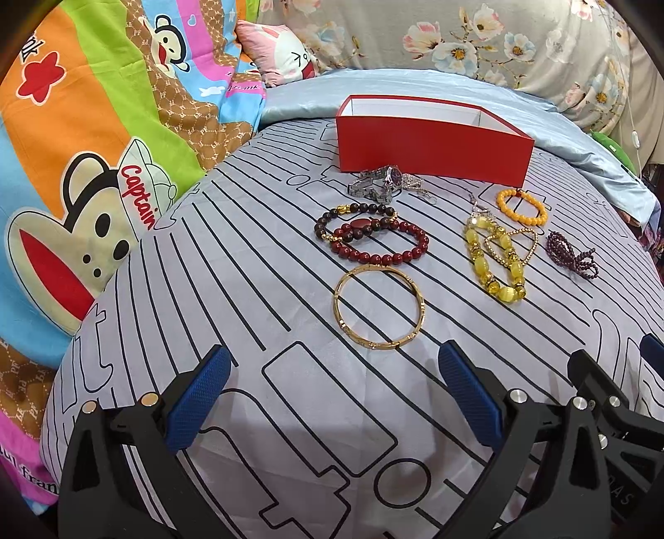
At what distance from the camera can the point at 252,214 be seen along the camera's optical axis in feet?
0.748

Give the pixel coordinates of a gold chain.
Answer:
(497, 258)

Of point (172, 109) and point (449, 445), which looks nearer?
point (449, 445)

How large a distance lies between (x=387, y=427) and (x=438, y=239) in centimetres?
14.2

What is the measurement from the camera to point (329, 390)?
0.118m

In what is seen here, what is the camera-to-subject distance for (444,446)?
0.293 ft

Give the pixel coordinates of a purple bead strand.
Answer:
[571,255]

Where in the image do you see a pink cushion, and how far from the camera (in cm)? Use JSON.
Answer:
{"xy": [282, 54], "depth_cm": 71.5}

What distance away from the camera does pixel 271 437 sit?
10.1 centimetres

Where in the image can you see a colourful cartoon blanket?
(83, 145)

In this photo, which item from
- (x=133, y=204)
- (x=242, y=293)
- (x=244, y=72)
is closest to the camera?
(x=242, y=293)

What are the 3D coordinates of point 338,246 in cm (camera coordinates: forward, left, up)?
(18.3, -0.5, 1.7)

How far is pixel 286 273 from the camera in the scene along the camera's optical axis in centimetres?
17.4

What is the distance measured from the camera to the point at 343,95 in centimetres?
47.6

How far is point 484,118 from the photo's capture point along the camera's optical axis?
1.012ft

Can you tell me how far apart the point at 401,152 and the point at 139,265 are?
0.941 feet

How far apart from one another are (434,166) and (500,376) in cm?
22.0

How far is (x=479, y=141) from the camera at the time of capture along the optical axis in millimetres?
211

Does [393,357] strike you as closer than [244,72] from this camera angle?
Yes

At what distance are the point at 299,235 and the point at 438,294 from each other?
11.4 cm

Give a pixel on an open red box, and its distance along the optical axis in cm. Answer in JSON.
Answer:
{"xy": [432, 145], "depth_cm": 22.9}

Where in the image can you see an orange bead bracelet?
[521,207]

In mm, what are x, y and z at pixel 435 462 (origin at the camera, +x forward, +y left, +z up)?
(85, -47, -88)
